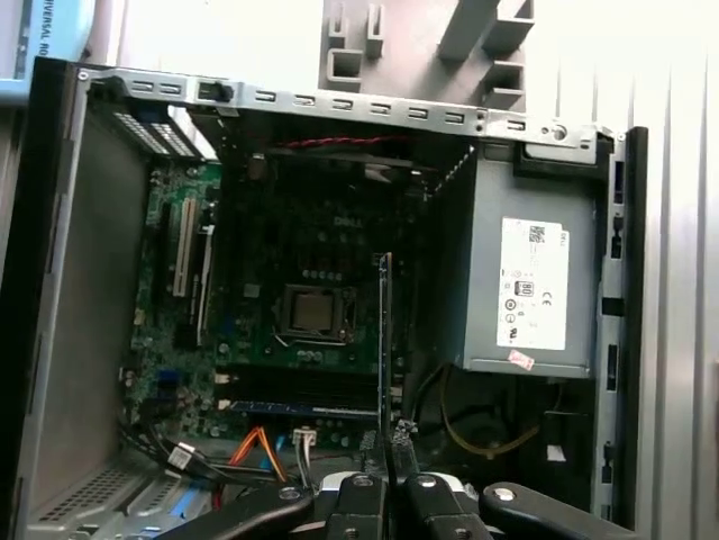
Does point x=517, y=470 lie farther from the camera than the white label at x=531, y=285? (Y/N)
Y
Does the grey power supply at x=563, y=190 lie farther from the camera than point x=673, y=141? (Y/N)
N
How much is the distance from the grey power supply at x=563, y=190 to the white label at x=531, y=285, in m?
0.063 metres
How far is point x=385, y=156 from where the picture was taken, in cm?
27.5 centimetres
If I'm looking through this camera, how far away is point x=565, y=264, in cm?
27.4 centimetres
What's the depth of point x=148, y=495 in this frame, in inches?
12.1 inches
